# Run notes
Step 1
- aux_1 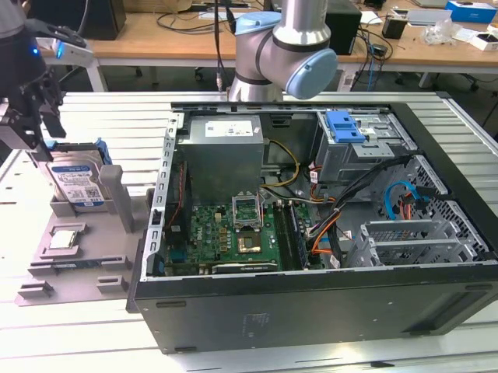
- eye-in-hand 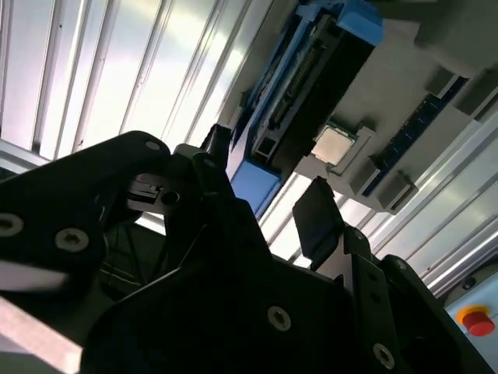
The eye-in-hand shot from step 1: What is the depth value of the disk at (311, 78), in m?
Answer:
About 0.127 metres from the camera.
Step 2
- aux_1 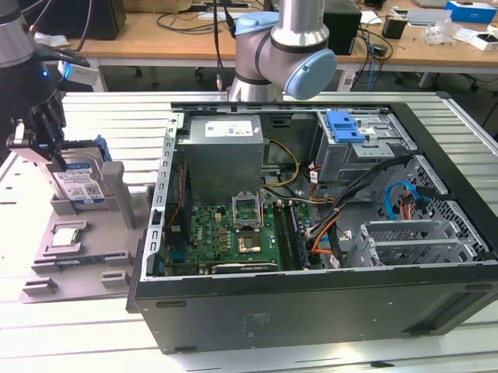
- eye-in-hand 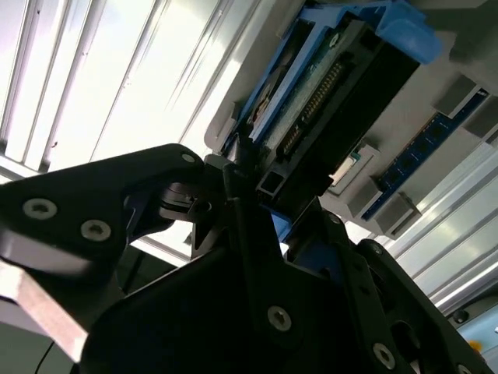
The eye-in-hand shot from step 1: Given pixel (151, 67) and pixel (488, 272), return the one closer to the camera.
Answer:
Pixel (151, 67) is nearer the lens.
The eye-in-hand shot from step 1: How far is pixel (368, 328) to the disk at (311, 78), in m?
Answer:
0.096 metres or so.
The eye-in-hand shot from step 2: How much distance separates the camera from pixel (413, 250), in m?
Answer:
Approximately 0.335 metres.
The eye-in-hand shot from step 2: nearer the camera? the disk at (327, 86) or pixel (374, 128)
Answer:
The nearer one is the disk at (327, 86).
